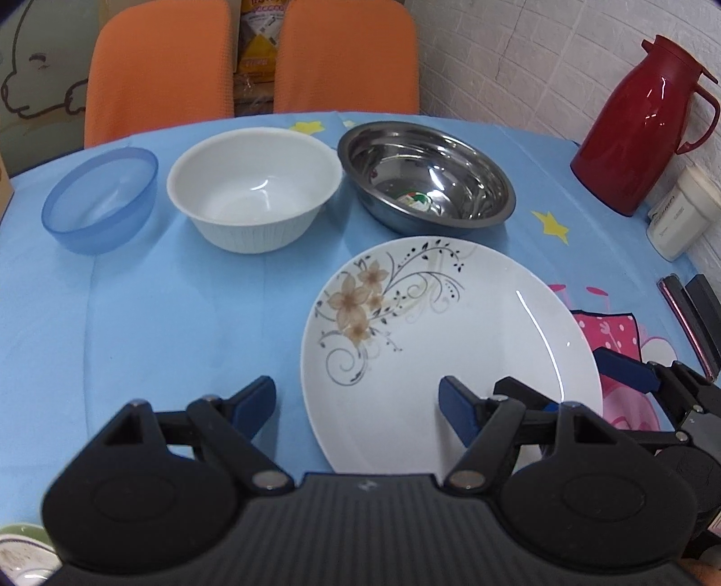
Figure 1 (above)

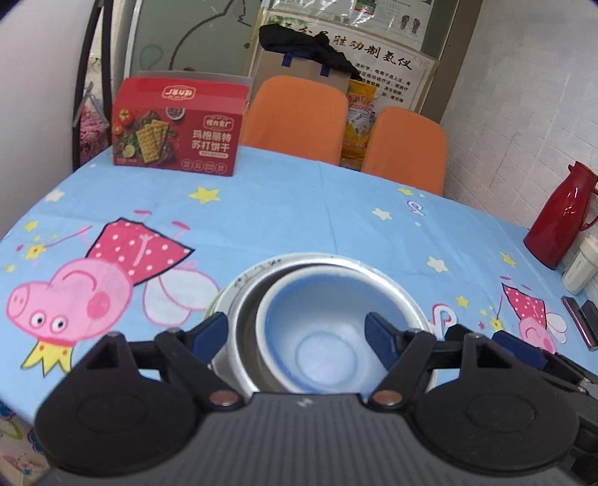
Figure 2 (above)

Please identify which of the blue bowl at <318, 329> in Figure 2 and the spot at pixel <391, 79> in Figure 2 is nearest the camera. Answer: Pretty sure it's the blue bowl at <318, 329> in Figure 2.
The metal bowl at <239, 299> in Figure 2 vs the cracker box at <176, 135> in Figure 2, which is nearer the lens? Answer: The metal bowl, by the look of it.
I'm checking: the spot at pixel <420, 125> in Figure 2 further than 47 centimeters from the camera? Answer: Yep
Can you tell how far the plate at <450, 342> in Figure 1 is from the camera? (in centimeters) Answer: Approximately 20.1 centimeters.
